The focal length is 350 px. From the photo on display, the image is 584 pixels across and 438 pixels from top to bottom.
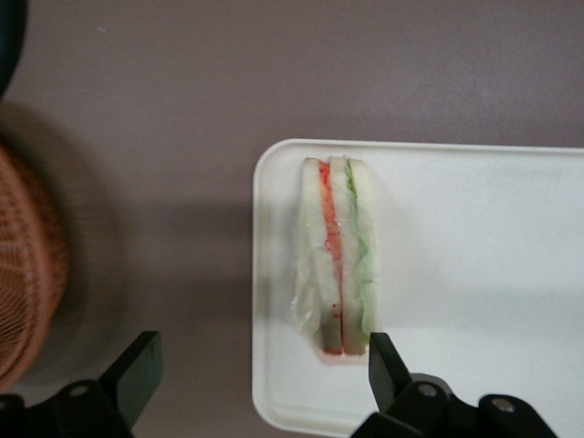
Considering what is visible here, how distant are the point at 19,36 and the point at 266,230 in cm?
27.2

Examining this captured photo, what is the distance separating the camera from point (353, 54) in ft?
0.883

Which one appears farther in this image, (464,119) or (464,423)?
(464,119)

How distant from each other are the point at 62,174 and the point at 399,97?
0.304m

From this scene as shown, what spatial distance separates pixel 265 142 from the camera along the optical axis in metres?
0.292

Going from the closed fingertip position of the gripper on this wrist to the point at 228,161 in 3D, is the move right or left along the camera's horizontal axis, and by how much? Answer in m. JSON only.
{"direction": "left", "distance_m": 0.044}

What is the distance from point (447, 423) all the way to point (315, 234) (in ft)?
0.566

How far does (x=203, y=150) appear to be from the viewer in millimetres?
302

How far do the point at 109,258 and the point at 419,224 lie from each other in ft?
0.928

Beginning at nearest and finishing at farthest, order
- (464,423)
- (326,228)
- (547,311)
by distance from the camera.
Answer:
(464,423), (326,228), (547,311)

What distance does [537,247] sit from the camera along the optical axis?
0.902 ft

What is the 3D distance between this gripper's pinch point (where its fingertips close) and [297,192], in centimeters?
15.2

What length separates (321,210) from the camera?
266mm

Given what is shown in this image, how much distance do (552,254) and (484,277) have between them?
53 mm

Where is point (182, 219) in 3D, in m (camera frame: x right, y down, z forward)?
(-0.101, -0.004, 0.317)

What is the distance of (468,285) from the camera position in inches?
11.36

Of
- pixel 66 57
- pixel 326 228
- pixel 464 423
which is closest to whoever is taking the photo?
pixel 464 423

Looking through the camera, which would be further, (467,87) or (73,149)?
(73,149)

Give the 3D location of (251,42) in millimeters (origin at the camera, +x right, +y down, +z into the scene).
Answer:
(-34, -144, 279)

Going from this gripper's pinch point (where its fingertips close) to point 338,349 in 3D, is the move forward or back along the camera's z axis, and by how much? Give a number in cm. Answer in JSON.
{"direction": "forward", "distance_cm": 8.7}

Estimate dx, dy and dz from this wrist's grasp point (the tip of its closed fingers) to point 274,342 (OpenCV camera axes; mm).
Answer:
(-6, 57, 161)

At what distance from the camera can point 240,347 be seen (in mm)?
334

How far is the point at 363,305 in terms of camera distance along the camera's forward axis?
0.806ft

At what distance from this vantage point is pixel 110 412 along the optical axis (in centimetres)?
8.7

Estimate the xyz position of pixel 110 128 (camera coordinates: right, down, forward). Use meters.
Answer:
(-0.162, -0.084, 0.310)

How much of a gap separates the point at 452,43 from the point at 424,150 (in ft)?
0.257

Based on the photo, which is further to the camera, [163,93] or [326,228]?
[163,93]
